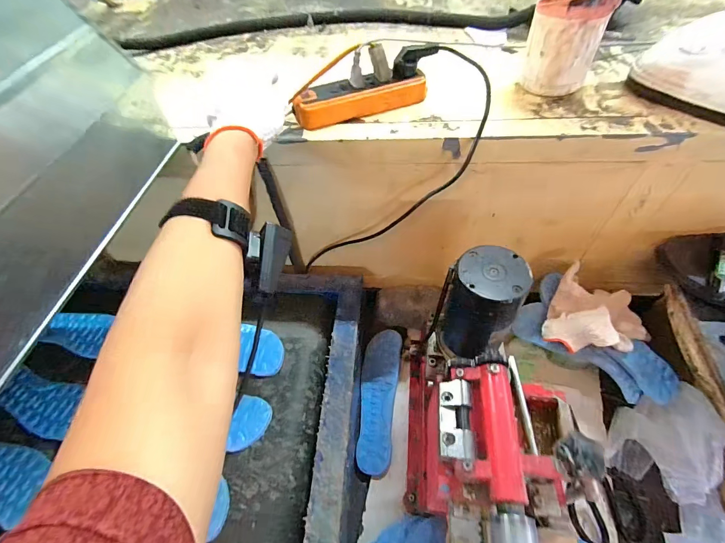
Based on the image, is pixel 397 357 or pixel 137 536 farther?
pixel 397 357

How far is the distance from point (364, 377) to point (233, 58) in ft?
2.160

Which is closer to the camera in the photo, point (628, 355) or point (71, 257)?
point (71, 257)

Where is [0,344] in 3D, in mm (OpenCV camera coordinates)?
(-271, 54, 256)

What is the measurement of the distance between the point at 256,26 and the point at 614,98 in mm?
693

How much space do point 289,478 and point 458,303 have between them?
334 mm

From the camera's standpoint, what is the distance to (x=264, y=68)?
616mm

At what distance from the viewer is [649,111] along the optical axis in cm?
43.5

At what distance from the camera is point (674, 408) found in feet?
1.728

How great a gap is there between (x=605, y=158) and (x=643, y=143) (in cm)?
3.9

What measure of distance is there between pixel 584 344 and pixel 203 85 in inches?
29.41

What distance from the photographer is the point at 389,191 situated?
52.1cm

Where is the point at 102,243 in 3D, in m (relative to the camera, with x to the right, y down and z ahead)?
(-0.262, -0.028, 0.344)

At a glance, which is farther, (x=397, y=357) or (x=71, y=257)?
(x=397, y=357)

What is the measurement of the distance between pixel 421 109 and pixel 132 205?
15.43 inches

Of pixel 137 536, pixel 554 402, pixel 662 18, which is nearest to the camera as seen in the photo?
pixel 137 536

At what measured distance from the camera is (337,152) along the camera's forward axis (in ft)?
1.548

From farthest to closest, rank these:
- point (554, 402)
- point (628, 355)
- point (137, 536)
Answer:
point (628, 355), point (554, 402), point (137, 536)

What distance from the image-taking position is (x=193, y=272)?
0.727 feet

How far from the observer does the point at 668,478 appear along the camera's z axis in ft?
1.667

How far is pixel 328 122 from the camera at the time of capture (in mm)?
461

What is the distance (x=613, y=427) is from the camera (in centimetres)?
56.1

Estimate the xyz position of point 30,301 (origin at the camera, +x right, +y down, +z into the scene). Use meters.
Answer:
(-0.266, 0.024, 0.274)
